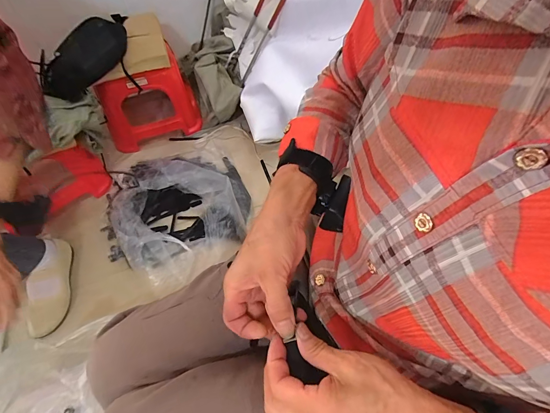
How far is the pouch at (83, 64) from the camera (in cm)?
83.6
